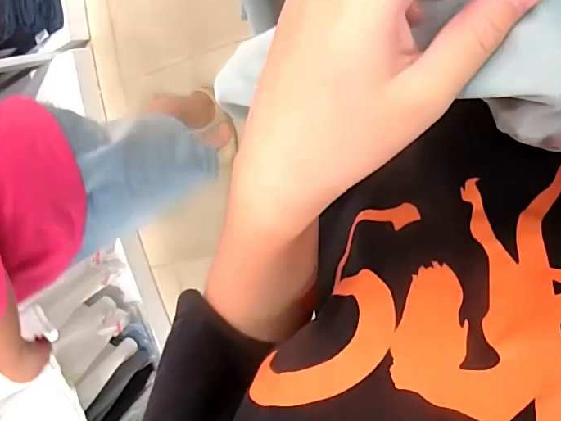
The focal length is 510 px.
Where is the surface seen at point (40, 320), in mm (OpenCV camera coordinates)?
(-594, 223, 1112)

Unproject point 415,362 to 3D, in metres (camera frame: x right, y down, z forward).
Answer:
(0.056, 0.064, 0.202)

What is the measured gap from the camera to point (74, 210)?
0.692 meters

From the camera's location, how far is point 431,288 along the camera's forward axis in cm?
23.7

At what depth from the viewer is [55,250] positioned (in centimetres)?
66.5

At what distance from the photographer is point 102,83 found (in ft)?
5.278

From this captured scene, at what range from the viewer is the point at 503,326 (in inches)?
8.61

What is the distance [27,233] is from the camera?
24.32 inches

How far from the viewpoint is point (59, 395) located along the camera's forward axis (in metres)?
1.090

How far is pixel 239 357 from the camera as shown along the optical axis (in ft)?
0.898

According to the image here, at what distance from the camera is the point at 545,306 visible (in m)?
0.211
